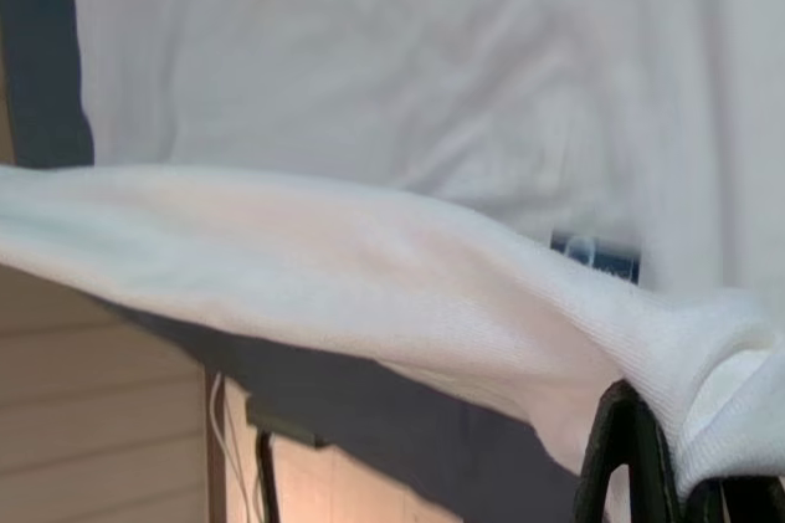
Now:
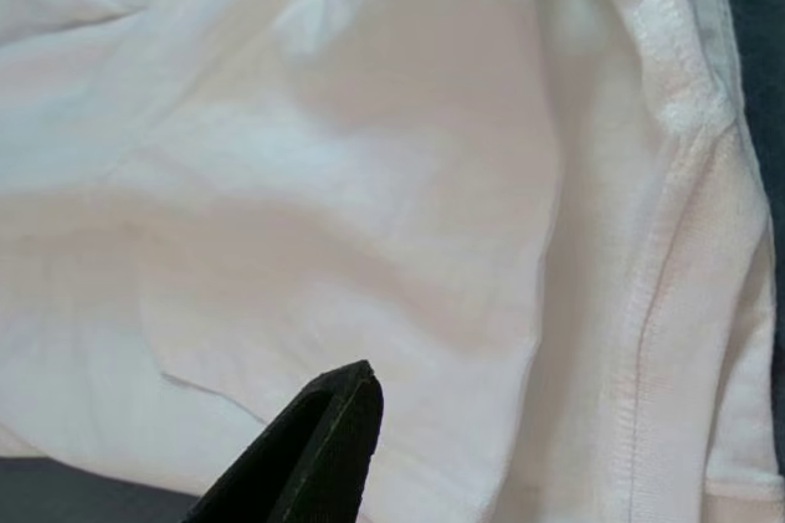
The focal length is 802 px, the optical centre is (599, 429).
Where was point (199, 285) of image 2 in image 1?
[562, 39]
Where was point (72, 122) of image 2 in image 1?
out of view
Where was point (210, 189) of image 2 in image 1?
out of view
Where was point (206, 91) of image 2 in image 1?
out of view
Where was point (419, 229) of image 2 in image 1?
out of view
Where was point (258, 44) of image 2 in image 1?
out of view
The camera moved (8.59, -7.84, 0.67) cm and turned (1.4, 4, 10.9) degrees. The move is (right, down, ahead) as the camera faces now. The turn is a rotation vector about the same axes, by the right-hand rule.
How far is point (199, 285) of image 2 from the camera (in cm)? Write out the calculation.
Same point in image 1: (562, 39)
Lens distortion: small
Without the rotation = (562, 39) rotated by (-1.4, -4, -10.9) degrees = (435, 79)
Shift in x = 435 − 199 = 236 px
Pixels from centre = 435 − 599 = -164 px
Depth = (focal length × move right − pixels from centre × move ahead) / shift = (802 × 8.59 − (-164) × 0.67) / 236 = (6889.18 − (-109.88)) / 236 = 6999.06 / 236 = 29.7 cm
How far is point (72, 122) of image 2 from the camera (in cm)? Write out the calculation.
Same point in image 1: out of view, so can't triangulate
Depth ≈ 28.8 cm
